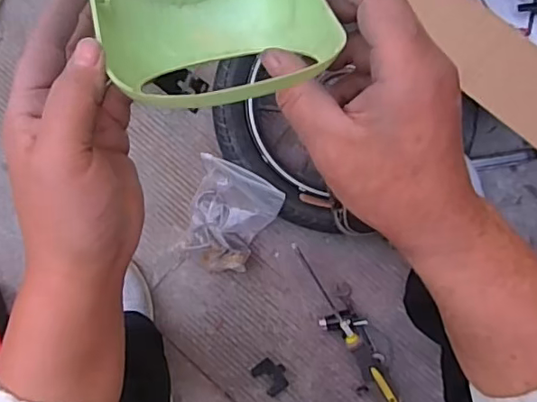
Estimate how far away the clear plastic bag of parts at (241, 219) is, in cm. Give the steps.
Edge pixels: (255, 173), (208, 267)
True size: about 15.3 cm
Size in pixels = sqrt((255 - 208)^2 + (267 - 173)^2) = 105 px
Focal length: about 540 px
Distance from the camera = focal length * true size / size in pixels = 540 * 15.3 / 105 = 78.7 cm
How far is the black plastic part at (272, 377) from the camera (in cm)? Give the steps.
Edge pixels: (259, 361), (284, 391)
True size: about 5.6 cm
Size in pixels = sqrt((284 - 259)^2 + (391 - 361)^2) = 39 px
Distance from the camera = focal length * true size / size in pixels = 540 * 5.6 / 39 = 77.5 cm
